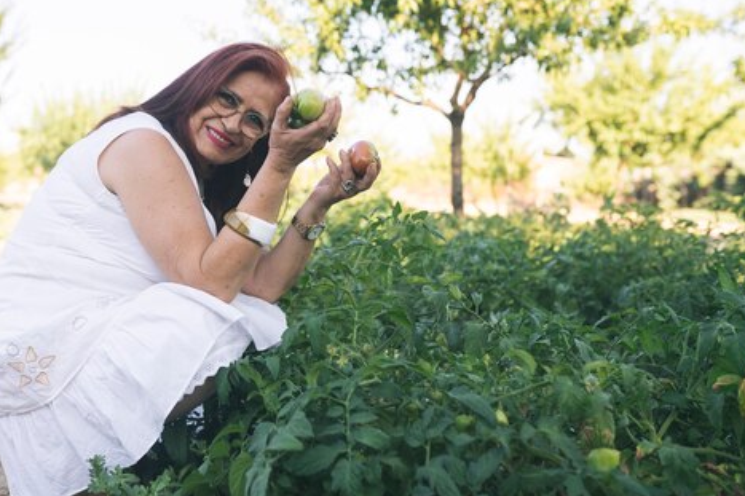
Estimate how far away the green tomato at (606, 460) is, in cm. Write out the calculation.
Edges: (586, 460), (621, 460)
True size ≈ 5.9 cm
Size in pixels = 621 - 586 = 35 px
Focal length ≈ 800 px
Depth = focal length · true size / size in pixels = 800 · 5.9 / 35 = 134.9 cm
